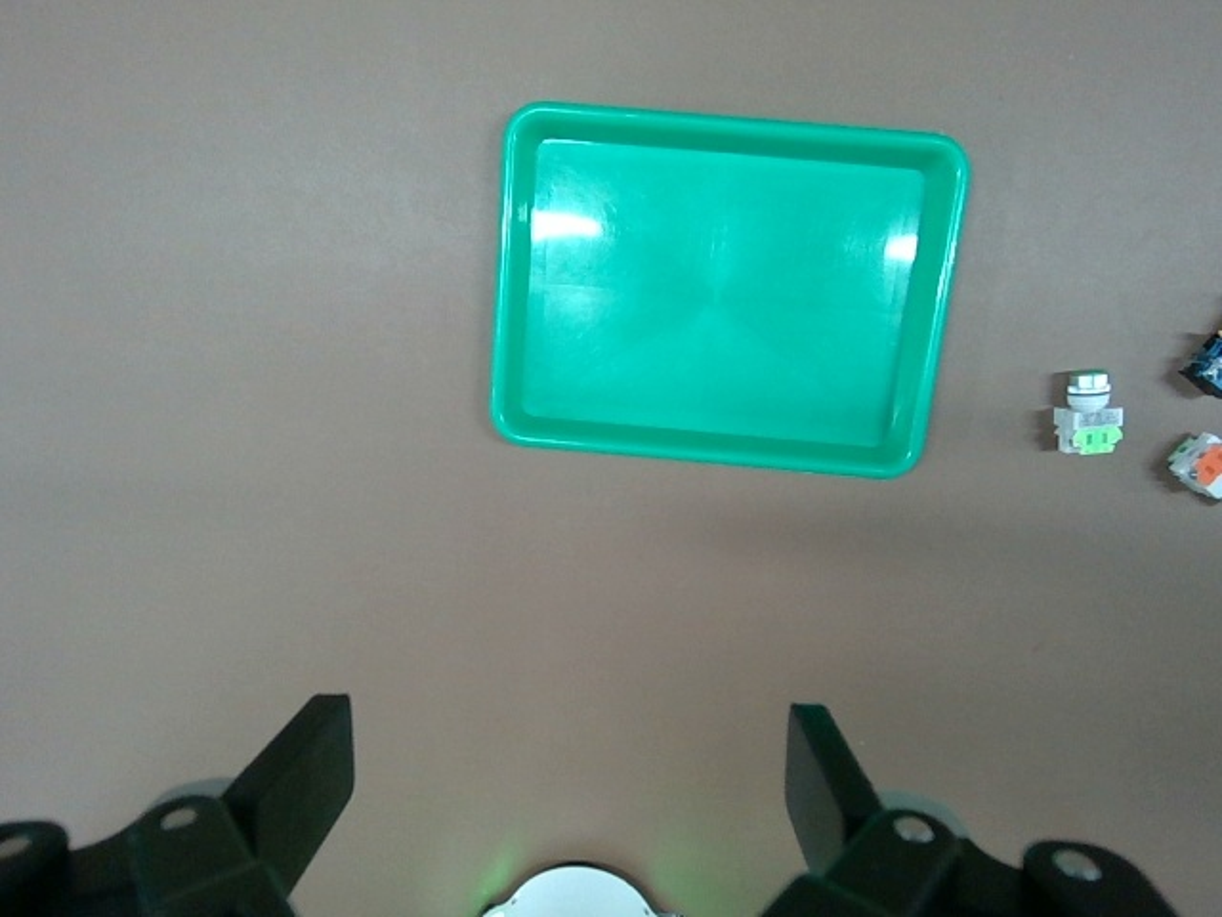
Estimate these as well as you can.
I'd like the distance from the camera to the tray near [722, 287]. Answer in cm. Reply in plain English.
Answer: Seen from the camera, the tray near [722, 287] lies at a depth of 57.4 cm.
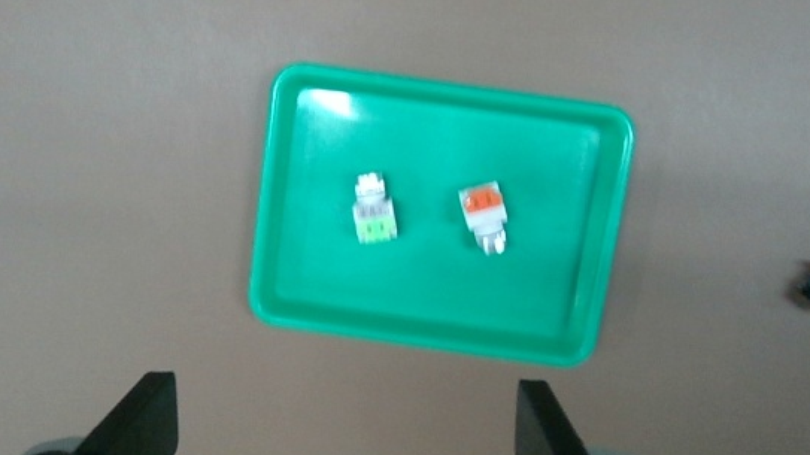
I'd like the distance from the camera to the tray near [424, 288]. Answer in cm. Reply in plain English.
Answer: Seen from the camera, the tray near [424, 288] lies at a depth of 57.8 cm.
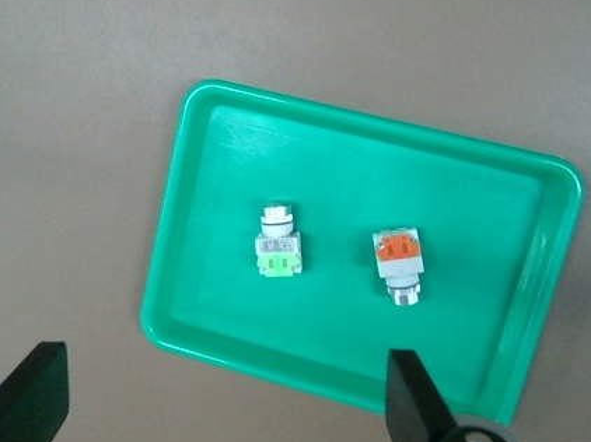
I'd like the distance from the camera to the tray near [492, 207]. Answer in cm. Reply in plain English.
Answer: Seen from the camera, the tray near [492, 207] lies at a depth of 46.3 cm.
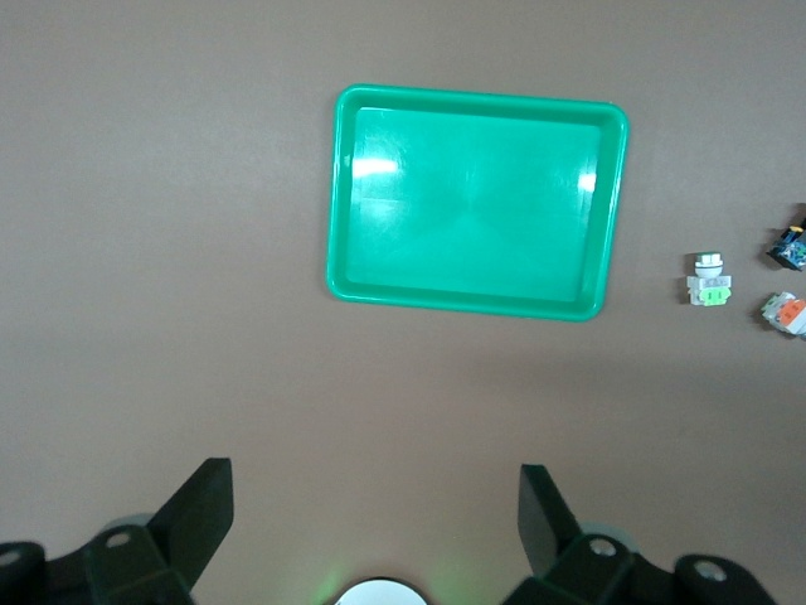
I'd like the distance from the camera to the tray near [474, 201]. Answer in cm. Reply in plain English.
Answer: Seen from the camera, the tray near [474, 201] lies at a depth of 59.6 cm.
